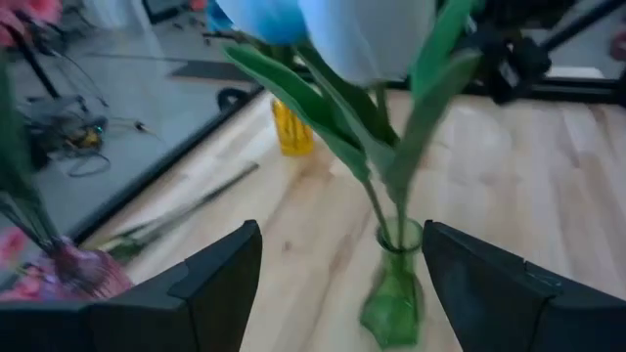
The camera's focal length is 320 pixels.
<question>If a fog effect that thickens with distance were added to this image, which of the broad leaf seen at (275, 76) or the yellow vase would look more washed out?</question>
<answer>The yellow vase</answer>
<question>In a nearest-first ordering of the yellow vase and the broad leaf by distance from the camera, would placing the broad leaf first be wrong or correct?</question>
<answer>Correct</answer>
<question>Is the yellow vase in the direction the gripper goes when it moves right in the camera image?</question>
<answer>No</answer>
